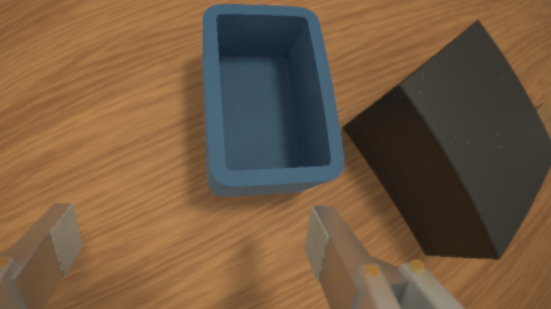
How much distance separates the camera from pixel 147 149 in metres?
0.185

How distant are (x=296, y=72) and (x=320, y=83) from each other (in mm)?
39

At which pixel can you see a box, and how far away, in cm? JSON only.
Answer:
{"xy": [458, 148], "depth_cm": 15.0}

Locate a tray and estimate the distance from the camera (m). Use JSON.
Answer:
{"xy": [267, 101], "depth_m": 0.206}

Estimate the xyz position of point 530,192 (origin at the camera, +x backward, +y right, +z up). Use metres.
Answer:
(-0.160, 0.160, -0.022)

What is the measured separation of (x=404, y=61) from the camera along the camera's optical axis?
245 mm

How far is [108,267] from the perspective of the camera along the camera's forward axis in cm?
16.4

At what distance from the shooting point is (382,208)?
0.211m

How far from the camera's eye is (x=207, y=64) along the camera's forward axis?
0.152 meters

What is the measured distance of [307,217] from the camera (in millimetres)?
198

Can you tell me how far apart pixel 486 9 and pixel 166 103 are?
1.179 ft

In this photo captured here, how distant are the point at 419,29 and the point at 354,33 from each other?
0.238 feet

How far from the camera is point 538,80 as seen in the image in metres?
0.299

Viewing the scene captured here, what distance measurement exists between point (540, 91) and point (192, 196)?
396 millimetres

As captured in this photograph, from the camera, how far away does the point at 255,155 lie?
0.196m

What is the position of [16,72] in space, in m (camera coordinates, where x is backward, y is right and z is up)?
(-0.174, -0.181, 0.061)
